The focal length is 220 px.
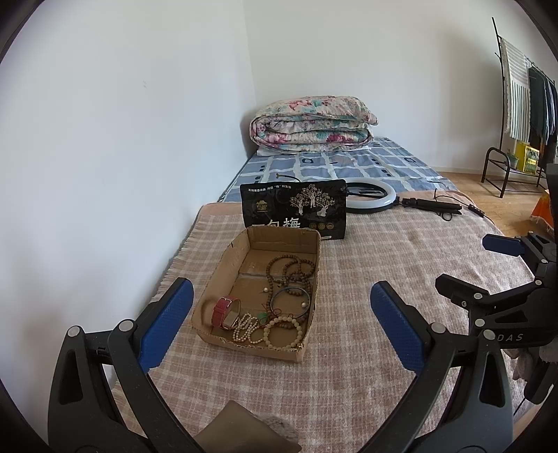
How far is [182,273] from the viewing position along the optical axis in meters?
0.450

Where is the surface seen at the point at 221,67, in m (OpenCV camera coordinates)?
(-0.277, -0.729, 0.813)

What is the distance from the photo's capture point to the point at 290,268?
1.410 feet

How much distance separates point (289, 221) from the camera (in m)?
0.496

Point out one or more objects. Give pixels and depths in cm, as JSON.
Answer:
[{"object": "checked blanket", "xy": [366, 279], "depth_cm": 38.6}]

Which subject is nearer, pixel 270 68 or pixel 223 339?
pixel 223 339

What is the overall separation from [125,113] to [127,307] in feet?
1.301

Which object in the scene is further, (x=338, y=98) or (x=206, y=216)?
(x=338, y=98)

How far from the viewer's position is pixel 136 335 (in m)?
0.058

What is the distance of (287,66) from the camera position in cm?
132.4

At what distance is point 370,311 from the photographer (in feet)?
1.059

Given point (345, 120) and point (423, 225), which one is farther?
point (345, 120)

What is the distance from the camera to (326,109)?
105.3cm

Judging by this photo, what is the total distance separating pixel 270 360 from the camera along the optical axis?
0.276 metres

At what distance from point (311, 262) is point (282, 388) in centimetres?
25.5

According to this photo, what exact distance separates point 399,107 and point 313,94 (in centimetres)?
72.7

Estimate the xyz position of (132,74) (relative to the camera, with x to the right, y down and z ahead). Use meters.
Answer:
(-0.325, -0.320, 0.307)

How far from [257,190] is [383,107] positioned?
1.538 m
